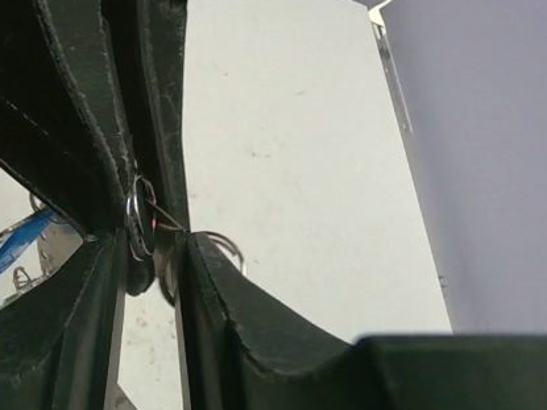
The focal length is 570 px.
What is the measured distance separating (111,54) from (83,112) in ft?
0.055

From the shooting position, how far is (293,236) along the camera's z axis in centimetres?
62.3

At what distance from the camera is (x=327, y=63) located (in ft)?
2.558

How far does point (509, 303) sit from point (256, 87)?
40.8 centimetres

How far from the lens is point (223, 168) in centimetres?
58.3

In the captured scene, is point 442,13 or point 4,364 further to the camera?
point 442,13

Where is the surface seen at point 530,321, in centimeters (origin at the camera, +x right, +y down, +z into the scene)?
(29.6, 13.5, 75.1)

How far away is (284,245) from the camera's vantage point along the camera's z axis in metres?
0.607

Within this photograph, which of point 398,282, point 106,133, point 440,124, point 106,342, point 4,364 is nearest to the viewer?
point 4,364

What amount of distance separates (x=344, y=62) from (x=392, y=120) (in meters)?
0.107

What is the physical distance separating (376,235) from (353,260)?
0.200 ft

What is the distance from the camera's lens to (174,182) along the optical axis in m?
0.156

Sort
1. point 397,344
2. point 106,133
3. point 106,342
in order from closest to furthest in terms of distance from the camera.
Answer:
point 397,344
point 106,342
point 106,133

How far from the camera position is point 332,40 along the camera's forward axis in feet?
2.641

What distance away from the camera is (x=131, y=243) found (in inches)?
5.93

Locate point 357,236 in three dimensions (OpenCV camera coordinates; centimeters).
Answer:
(9.4, 3.6, 70.0)

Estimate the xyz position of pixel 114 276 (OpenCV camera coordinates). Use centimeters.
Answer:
(-3.6, 1.6, 12.8)

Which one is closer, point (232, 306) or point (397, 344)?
point (397, 344)

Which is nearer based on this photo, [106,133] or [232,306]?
[232,306]

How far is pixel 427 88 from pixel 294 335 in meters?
0.841

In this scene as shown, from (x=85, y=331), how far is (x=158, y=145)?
7.6 cm

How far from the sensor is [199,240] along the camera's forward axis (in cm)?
13.3

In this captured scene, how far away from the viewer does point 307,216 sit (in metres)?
0.649
